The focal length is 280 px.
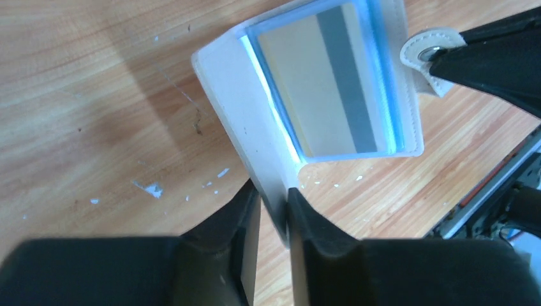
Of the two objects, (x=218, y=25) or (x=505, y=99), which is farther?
(x=218, y=25)

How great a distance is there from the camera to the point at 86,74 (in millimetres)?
126

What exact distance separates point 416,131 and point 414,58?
4.2 cm

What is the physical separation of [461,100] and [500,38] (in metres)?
0.232

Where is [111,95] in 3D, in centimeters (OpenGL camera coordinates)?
(-8.0, 3.0, -13.4)

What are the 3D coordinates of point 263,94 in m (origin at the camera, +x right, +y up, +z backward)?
(-0.006, 0.034, -0.153)

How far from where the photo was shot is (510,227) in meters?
0.408

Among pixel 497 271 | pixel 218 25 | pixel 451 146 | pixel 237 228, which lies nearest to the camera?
pixel 497 271

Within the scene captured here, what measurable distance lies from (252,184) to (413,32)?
193 mm

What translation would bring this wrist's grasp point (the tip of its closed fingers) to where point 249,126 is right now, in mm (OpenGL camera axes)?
(-11, 32, 25)

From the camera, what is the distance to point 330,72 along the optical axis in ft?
0.449

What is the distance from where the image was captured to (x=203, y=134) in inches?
6.37

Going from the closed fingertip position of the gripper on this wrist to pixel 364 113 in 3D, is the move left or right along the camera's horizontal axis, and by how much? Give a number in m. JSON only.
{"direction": "right", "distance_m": 0.047}

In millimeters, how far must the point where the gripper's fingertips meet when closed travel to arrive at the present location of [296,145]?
39

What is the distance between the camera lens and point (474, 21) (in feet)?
0.873

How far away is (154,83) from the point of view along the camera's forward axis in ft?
0.465

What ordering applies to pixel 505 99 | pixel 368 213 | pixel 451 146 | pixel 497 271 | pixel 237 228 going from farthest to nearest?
pixel 451 146 > pixel 368 213 > pixel 505 99 > pixel 237 228 > pixel 497 271

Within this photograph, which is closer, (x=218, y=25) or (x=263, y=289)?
(x=218, y=25)

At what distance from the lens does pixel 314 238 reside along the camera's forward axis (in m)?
0.076

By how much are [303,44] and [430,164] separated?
0.750 feet

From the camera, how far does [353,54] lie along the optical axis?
0.128m

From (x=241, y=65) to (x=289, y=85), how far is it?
0.099ft

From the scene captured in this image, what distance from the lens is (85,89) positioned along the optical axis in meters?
0.128

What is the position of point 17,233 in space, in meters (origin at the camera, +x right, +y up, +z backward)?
(-0.123, -0.037, -0.130)

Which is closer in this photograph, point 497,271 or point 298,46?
point 497,271

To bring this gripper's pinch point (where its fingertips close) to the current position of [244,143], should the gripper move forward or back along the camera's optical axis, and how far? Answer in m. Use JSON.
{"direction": "back", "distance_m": 0.033}

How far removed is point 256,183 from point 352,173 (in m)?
0.134
